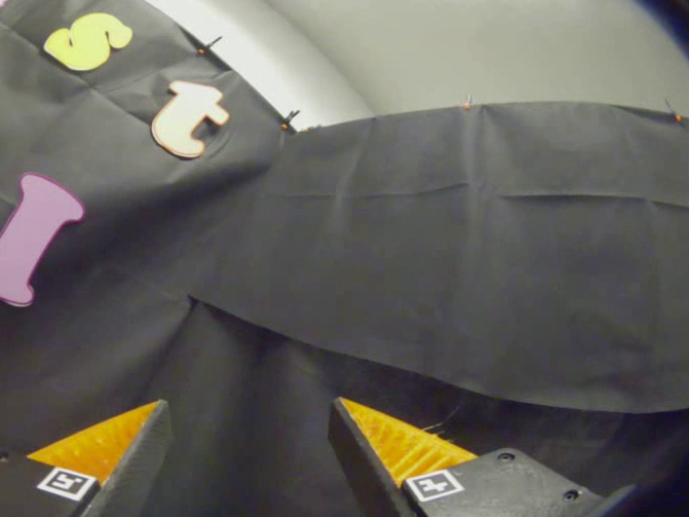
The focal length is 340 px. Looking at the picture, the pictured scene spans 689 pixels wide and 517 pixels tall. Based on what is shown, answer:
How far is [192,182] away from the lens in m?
0.864

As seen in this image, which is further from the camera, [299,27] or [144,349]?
[299,27]

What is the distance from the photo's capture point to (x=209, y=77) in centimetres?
92.7

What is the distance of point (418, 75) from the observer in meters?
1.904

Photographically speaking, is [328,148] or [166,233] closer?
[166,233]

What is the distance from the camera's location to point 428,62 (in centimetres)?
176.6

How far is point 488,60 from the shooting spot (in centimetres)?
153.4

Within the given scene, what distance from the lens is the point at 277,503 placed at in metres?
0.506

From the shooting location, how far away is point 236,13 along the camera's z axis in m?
1.227

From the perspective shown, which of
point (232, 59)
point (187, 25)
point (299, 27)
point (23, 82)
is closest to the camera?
point (23, 82)

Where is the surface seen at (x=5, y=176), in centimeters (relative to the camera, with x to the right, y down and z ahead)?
(-69.8, -21.1, 39.6)

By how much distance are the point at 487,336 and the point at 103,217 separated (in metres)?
0.876

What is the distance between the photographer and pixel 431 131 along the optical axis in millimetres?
856

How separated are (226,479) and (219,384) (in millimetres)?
276

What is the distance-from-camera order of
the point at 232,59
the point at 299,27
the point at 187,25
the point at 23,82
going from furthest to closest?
the point at 299,27
the point at 232,59
the point at 187,25
the point at 23,82

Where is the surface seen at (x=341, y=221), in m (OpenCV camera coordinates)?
(-0.006, -0.103, 0.817)

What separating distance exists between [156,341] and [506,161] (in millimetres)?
1010

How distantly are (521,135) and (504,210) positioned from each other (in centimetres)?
27.1

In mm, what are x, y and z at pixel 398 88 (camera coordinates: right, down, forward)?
(475, -1362, 2091)

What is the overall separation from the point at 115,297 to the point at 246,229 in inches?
18.03

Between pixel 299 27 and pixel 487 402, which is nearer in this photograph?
pixel 487 402

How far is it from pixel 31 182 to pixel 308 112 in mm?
1278

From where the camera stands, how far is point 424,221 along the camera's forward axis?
2.312 feet
